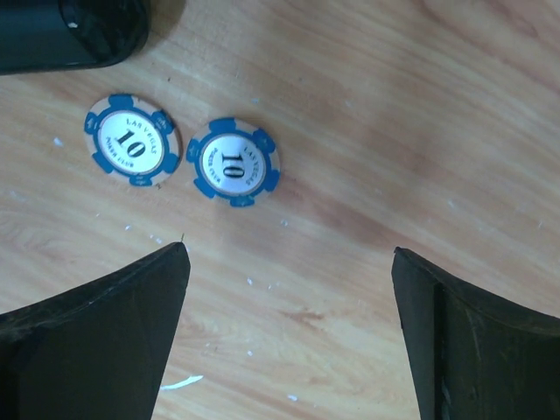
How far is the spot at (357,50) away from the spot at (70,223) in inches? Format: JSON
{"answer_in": 6.1}
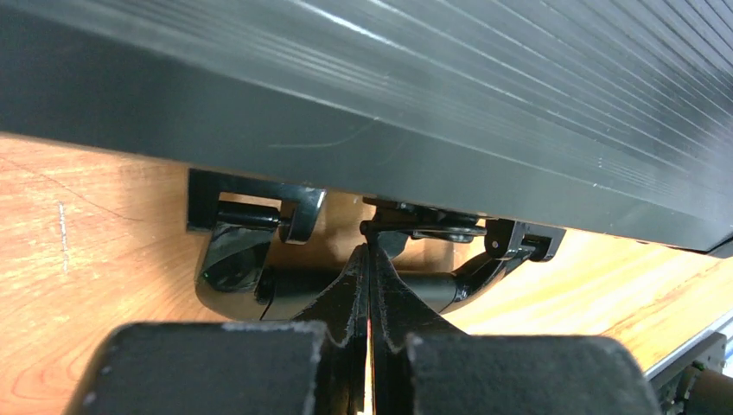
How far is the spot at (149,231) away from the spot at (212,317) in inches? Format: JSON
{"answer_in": 1.6}
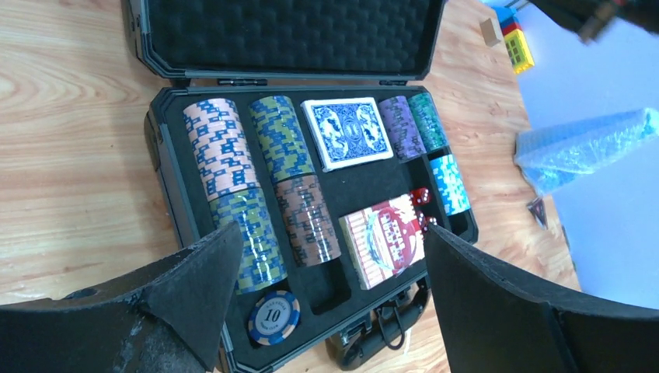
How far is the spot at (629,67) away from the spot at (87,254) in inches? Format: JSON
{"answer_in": 37.4}
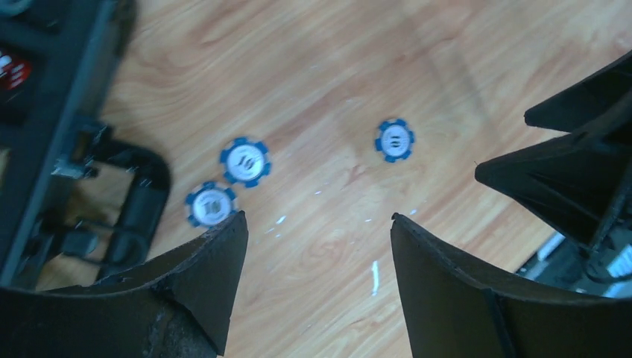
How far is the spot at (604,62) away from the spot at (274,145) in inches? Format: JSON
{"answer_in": 15.3}
